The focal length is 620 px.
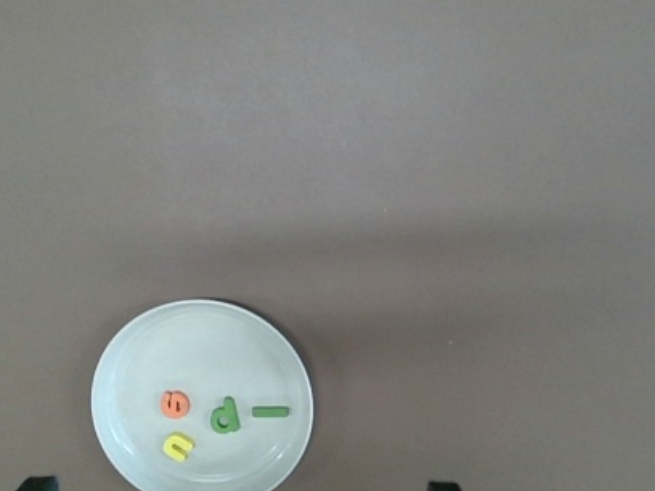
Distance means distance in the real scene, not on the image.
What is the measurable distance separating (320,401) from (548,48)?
359 mm

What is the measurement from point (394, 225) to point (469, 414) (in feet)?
0.614

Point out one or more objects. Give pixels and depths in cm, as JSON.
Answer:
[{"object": "beige plate", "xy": [199, 345], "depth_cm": 55.4}]

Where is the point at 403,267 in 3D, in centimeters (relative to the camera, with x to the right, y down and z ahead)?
(6.6, 1.9, 54.8)

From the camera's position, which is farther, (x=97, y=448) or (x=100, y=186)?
(x=97, y=448)

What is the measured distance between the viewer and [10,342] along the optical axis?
556 millimetres

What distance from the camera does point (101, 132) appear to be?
0.530 meters

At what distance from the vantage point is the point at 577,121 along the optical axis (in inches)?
20.94

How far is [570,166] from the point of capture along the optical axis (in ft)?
1.761

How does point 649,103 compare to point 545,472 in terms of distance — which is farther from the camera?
point 545,472

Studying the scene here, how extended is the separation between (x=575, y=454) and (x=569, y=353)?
0.097 m

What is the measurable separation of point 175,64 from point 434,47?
216mm

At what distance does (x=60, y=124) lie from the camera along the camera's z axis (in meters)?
0.529

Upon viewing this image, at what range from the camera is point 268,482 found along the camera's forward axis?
0.556 metres

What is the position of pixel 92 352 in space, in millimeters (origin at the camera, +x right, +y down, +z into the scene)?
(-217, 99, 558)

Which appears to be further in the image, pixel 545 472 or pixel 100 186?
pixel 545 472

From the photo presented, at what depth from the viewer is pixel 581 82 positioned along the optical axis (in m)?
0.527

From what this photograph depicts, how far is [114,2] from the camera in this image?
0.515 metres
